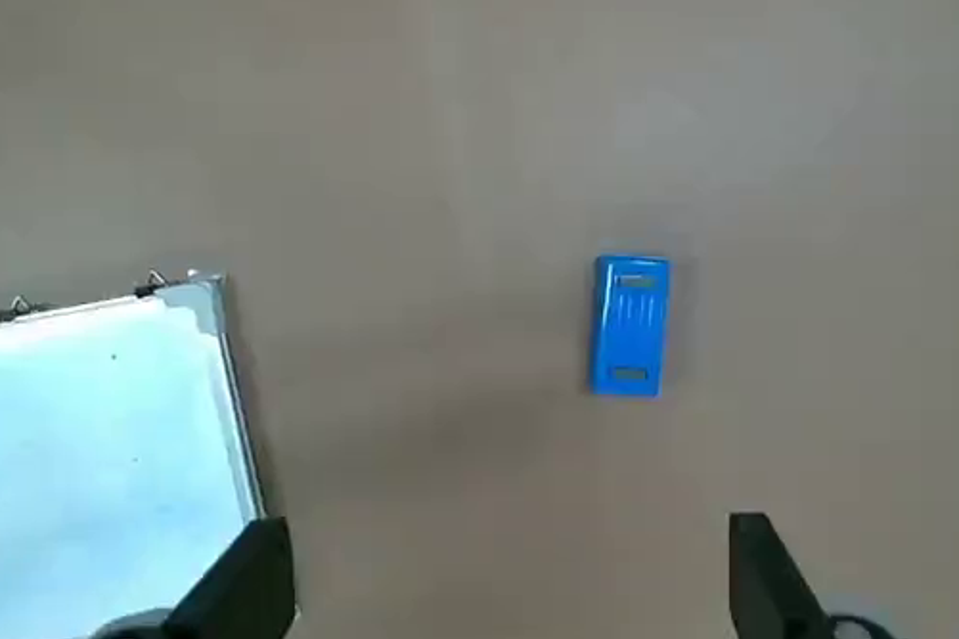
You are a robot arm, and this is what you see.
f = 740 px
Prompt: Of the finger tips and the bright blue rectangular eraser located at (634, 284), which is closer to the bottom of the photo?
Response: the finger tips

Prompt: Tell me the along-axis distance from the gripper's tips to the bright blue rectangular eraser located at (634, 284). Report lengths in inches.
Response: 16.1 inches

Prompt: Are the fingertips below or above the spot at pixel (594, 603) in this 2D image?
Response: above

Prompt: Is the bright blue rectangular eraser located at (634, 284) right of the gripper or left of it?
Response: right

